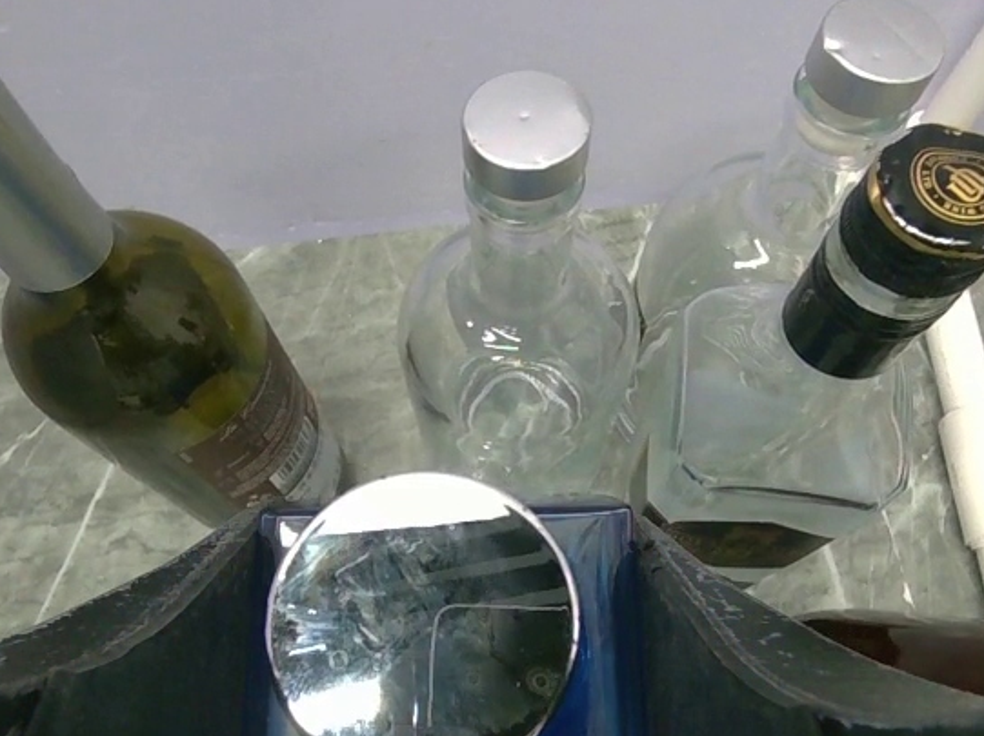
### Give the lateral move that would center the gripper on the bottle at <517, 322>. Answer in metres.
right: 0.014 m

